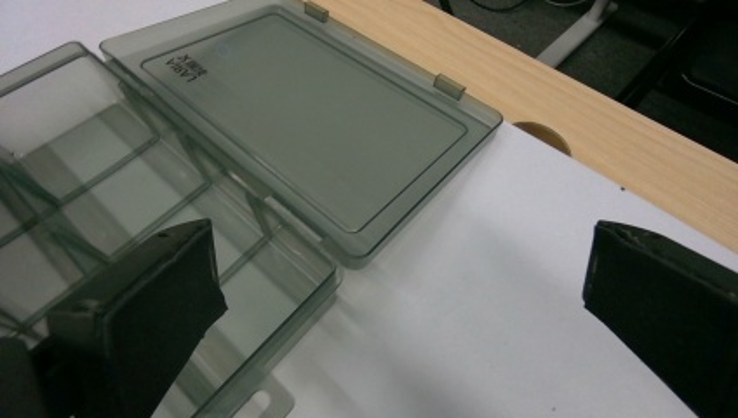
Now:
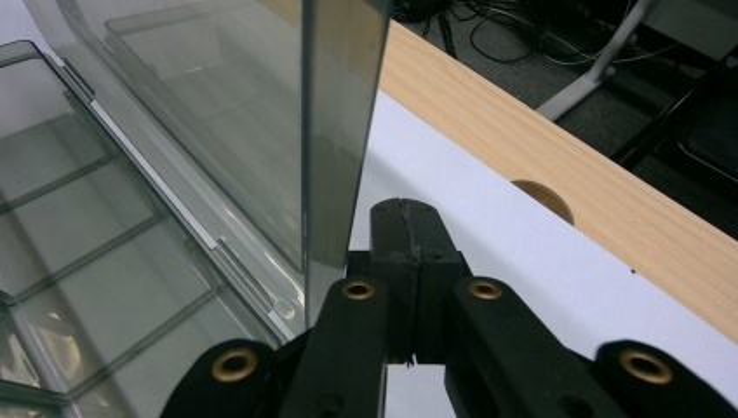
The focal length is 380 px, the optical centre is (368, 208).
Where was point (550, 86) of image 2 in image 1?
[551, 30]
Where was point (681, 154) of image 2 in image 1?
[684, 84]
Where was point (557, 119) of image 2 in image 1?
[559, 64]
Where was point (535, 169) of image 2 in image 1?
[533, 111]
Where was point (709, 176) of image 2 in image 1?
[714, 104]
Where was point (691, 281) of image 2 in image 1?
[680, 195]
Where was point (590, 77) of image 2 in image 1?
[592, 16]
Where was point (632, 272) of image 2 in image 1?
[622, 190]
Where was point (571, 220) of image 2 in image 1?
[568, 151]
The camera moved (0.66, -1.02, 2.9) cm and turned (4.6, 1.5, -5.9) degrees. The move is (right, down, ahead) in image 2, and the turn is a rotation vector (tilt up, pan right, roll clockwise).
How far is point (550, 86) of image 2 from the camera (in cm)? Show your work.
Same point in image 1: (551, 30)
Lens distortion: small
Corrected for the turn = (551, 30) rotated by (-4.6, -1.5, 5.9) degrees = (548, 86)
Shift in x = 548 − 550 = -2 px, too small to triangulate
Depth ≈ 133.7 cm
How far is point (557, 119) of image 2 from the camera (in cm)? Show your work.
Same point in image 1: (559, 64)
Lens distortion: small
Corrected for the turn = (559, 64) rotated by (-4.6, -1.5, 5.9) degrees = (554, 118)
Shift in x = 554 − 557 = -3 px, too small to triangulate
Depth ≈ 123.6 cm
